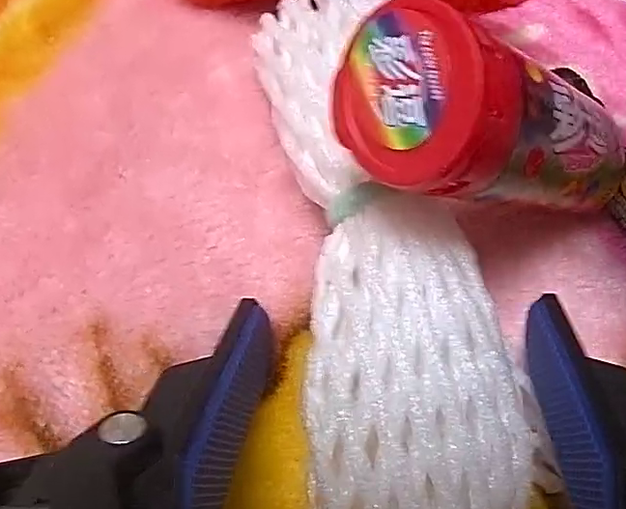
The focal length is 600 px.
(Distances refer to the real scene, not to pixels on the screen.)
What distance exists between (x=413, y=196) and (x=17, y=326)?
0.087m

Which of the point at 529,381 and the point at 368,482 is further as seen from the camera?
the point at 529,381

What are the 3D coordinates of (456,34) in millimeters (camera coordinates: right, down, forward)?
(23, -36, 92)

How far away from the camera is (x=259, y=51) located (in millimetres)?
154

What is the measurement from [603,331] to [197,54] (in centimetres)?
13.7

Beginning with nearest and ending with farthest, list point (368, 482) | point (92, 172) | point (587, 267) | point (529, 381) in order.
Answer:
point (368, 482) → point (529, 381) → point (92, 172) → point (587, 267)

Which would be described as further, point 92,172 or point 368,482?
point 92,172

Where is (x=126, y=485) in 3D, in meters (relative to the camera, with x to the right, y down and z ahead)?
(-0.026, 0.031, 0.074)

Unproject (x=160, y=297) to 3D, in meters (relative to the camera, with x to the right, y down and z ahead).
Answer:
(-0.033, 0.010, 0.125)

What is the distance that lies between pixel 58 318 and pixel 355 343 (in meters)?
0.062

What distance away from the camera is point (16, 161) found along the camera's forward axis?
0.131 meters

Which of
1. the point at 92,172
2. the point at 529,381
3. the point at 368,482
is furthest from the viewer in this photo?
the point at 92,172

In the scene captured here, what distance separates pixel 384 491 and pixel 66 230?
0.086m

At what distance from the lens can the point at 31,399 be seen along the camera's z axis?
10.7 cm

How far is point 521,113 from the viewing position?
3.96 inches

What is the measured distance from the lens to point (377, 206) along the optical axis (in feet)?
0.388

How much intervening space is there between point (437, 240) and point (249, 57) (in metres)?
0.086

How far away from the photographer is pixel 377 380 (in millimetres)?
100

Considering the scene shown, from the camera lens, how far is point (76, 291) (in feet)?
0.395

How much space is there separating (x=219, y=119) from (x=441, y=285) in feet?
0.252

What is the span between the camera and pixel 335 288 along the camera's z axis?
0.111 meters

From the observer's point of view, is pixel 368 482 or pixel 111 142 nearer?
pixel 368 482

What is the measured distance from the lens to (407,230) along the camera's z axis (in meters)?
0.115
